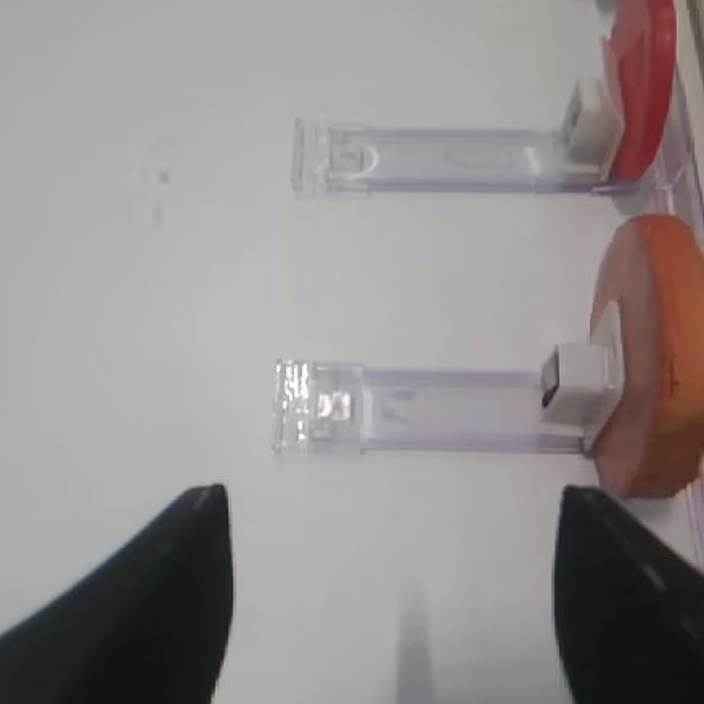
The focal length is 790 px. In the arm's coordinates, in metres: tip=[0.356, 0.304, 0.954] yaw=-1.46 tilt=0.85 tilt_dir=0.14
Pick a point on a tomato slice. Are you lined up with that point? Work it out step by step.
Tomato slice: at (643, 66)
Spot straight below the gripper: (405, 644)
Offset right in the image ≈ 0.099 m
Offset up in the image ≈ 0.206 m
Image right, in the arm's axes = (cos(yaw), sin(yaw)) = (cos(-1.46), sin(-1.46)) = (0.111, -0.994)
Image up, in the arm's axes = (-sin(yaw), cos(yaw)) = (0.994, 0.111)
Move = offset right * image right + offset up * image up = 0.099 * (0.111, -0.994) + 0.206 * (0.994, 0.111) = (0.216, -0.076) m
Goal = tip + move = (0.356, 0.304) + (0.216, -0.076) = (0.572, 0.228) m
Distance to move = sqrt(0.216^2 + (-0.076)^2) = 0.229 m
Lined up (within 0.02 m)? 0.229 >= 0.02, so no
